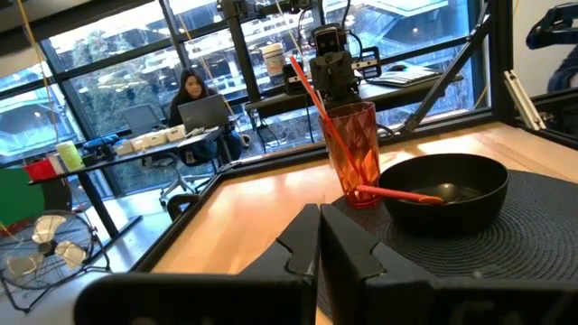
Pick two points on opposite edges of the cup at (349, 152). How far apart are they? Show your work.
Actual size: about 16.8 cm
Opposite edges: (346, 105), (354, 206)
Size in the image = sqrt((354 - 346)^2 + (206 - 105)^2) = 101 px
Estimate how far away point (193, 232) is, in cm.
55.5
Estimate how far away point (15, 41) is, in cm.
291.7
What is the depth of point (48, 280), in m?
2.110
